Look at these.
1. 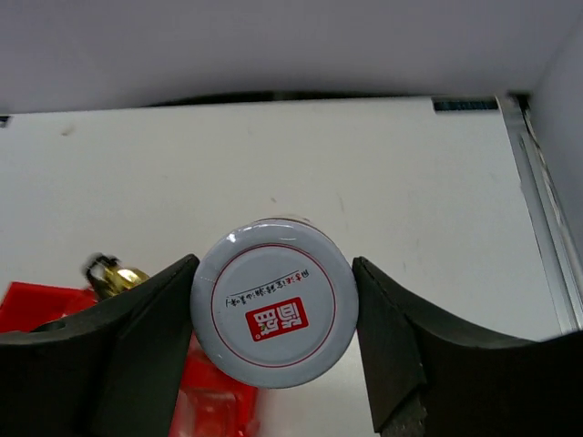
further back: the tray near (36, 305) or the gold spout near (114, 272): The tray.
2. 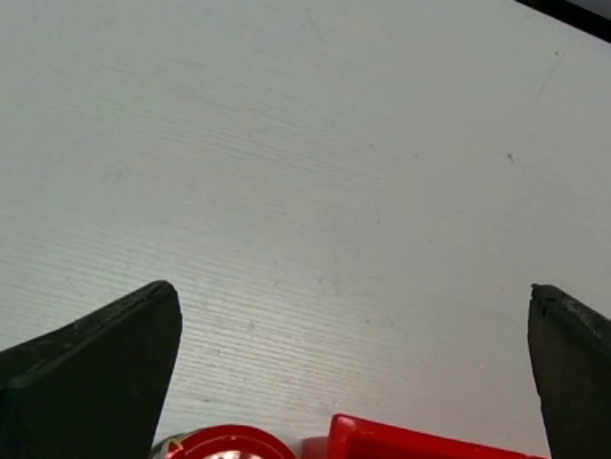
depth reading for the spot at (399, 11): 522 millimeters.
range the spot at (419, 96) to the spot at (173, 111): 194 millimeters.
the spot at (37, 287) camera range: 375 millimeters.
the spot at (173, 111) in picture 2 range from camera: 434 millimeters.
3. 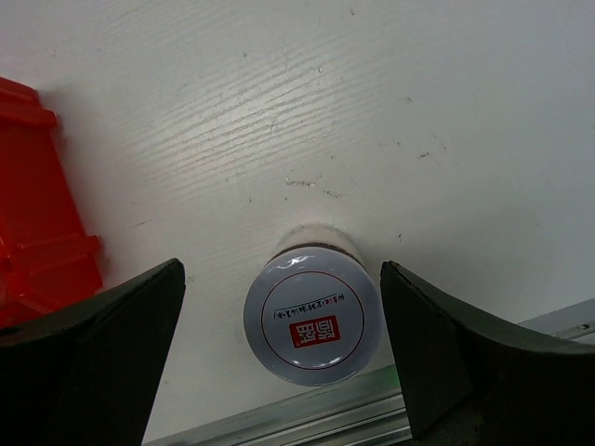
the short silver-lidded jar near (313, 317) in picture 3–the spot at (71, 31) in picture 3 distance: 249 millimeters.
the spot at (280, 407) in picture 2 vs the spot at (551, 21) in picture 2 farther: The spot at (551, 21) in picture 2.
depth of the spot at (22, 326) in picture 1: 494 millimeters.
